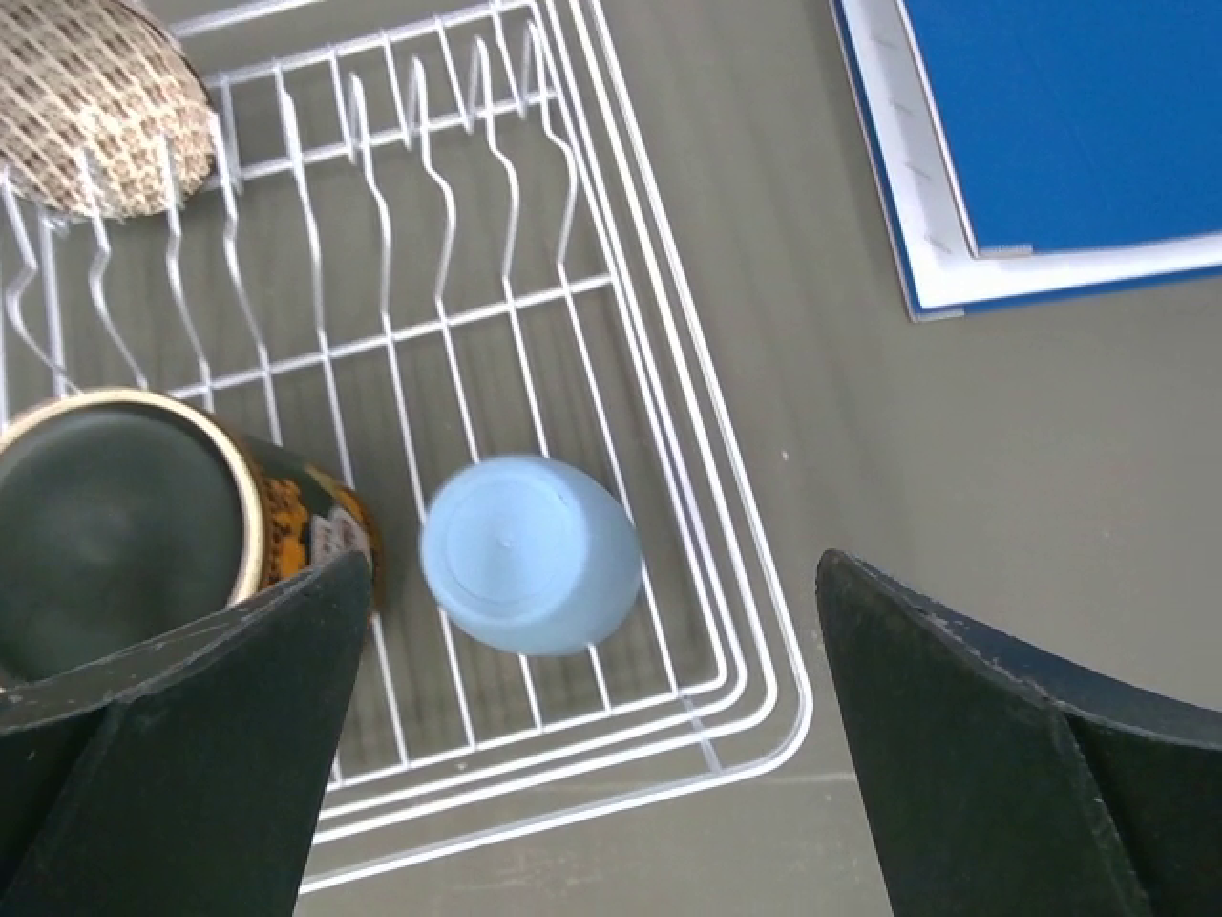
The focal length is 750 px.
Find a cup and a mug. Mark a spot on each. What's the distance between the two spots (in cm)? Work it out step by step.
Cup: at (529, 554), depth ≈ 22.4 cm
Mug: at (115, 535), depth ≈ 22.7 cm
Difference in the image plane ≈ 12.8 cm
Depth difference = 22.7 − 22.4 = 0.3 cm
Total distance = √(difference in the image plane² + depth difference²) = √(12.8² + 0.3²) = 12.8 cm
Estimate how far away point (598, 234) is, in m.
0.381
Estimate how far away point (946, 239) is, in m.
0.371
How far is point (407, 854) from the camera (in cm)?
32.6
